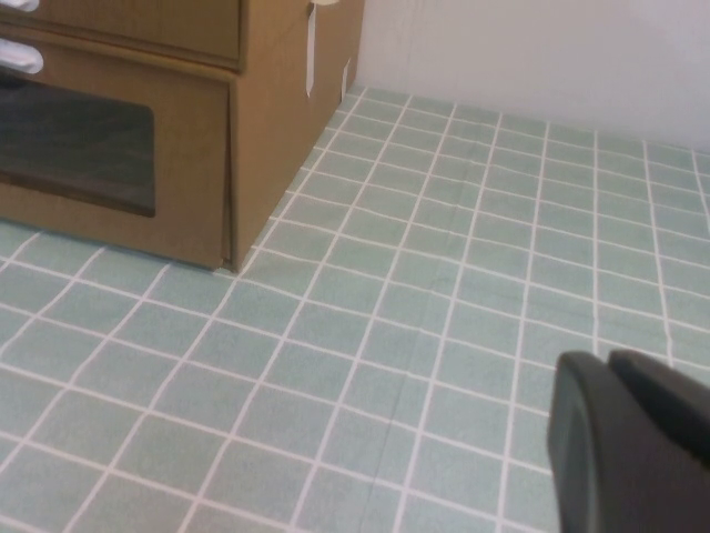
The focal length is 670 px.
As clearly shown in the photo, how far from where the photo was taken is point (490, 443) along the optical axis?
40.6 centimetres

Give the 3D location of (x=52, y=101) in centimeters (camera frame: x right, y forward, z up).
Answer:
(-19.6, 45.2, 11.6)

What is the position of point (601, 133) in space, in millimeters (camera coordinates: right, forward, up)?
(303, 801, 166)

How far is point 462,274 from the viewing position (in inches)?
21.26

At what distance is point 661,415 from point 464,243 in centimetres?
49.2

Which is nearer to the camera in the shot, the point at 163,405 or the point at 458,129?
the point at 163,405

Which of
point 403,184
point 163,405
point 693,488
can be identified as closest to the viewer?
point 693,488

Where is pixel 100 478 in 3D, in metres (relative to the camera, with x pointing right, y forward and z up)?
(-0.129, 0.355, -0.107)

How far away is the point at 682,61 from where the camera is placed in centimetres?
74.5

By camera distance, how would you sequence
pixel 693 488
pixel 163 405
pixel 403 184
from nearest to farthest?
pixel 693 488 < pixel 163 405 < pixel 403 184

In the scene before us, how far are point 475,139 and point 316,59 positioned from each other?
8.89 inches

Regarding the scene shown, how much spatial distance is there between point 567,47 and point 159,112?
51.6 cm

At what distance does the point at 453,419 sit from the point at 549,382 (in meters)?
0.081

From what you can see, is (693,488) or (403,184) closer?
(693,488)

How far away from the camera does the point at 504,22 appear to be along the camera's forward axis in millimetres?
764

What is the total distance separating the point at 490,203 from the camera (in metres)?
0.637

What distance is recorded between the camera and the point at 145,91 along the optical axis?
429 mm

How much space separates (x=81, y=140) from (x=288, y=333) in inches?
7.69

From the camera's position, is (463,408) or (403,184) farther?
(403,184)

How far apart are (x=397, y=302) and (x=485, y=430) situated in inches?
4.91

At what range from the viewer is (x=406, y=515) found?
0.359 metres

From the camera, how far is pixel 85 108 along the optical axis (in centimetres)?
44.9

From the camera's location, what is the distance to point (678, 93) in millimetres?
765
